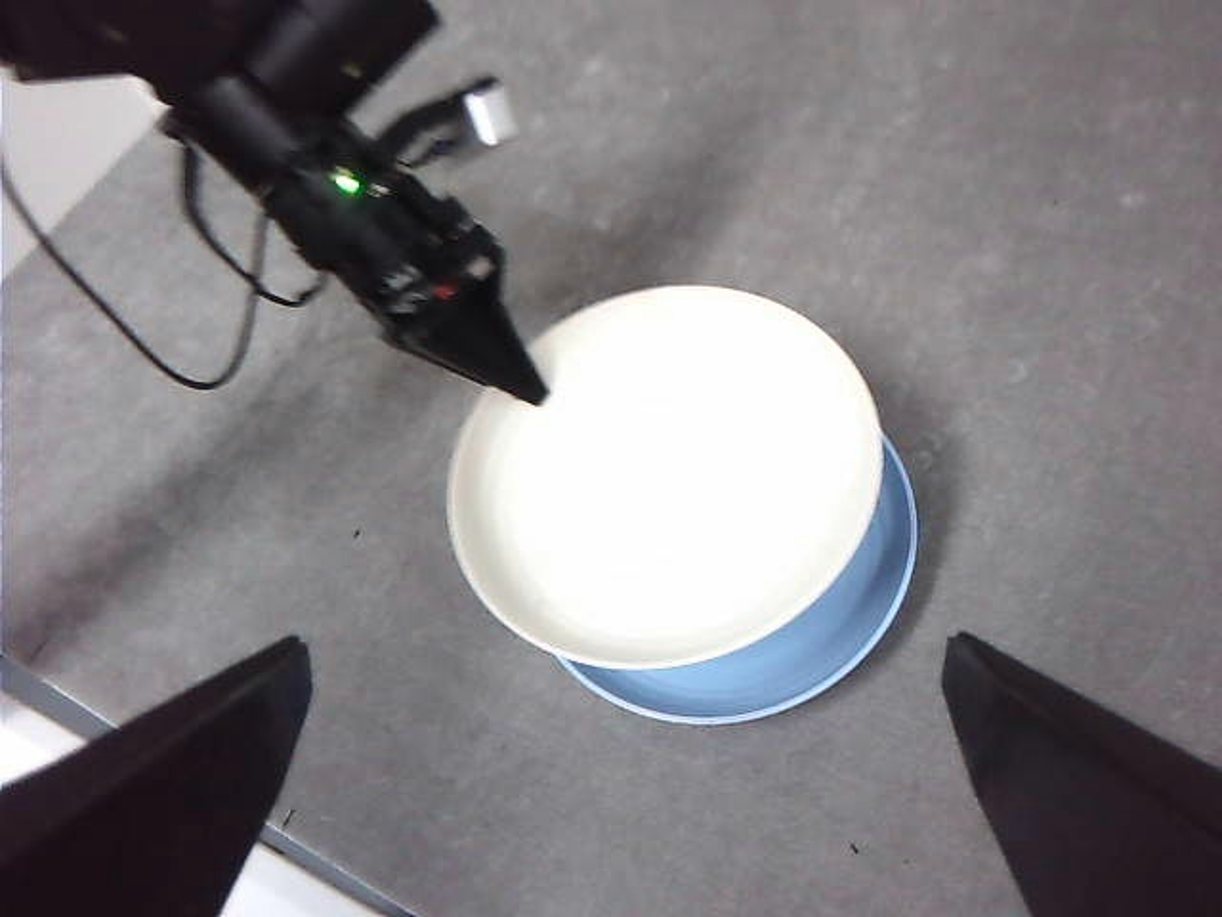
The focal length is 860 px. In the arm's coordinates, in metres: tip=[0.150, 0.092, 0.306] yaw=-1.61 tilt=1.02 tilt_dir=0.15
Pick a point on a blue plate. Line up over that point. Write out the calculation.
Blue plate: at (841, 612)
Where the gripper would land: below the image
Offset right in the image ≈ 0.022 m
Offset up in the image ≈ 0.132 m
Image right, in the arm's axes = (cos(yaw), sin(yaw)) = (cos(-1.61), sin(-1.61)) = (-0.039, -0.999)
Image up, in the arm's axes = (-sin(yaw), cos(yaw)) = (0.999, -0.039)
Move = offset right * image right + offset up * image up = 0.022 * (-0.039, -0.999) + 0.132 * (0.999, -0.039) = (0.131, -0.027) m
Target = tip + move = (0.150, 0.092) + (0.131, -0.027) = (0.281, 0.065) m
Length of the move = sqrt(0.131^2 + (-0.027)^2) = 0.134 m
Already lined up (within 0.02 m)? 0.134 >= 0.02, so no
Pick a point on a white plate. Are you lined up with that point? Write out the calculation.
White plate: at (659, 467)
Where the gripper would land: below the image
Offset right in the image ≈ -0.052 m
Offset up in the image ≈ 0.193 m
Image right, in the arm's axes = (cos(yaw), sin(yaw)) = (cos(-1.61), sin(-1.61)) = (-0.039, -0.999)
Image up, in the arm's axes = (-sin(yaw), cos(yaw)) = (0.999, -0.039)
Move = offset right * image right + offset up * image up = -0.052 * (-0.039, -0.999) + 0.193 * (0.999, -0.039) = (0.195, 0.044) m
Target = tip + move = (0.150, 0.092) + (0.195, 0.044) = (0.345, 0.136) m
Length of the move = sqrt(0.195^2 + 0.044^2) = 0.200 m
Lined up (within 0.02 m)? 0.200 >= 0.02, so no
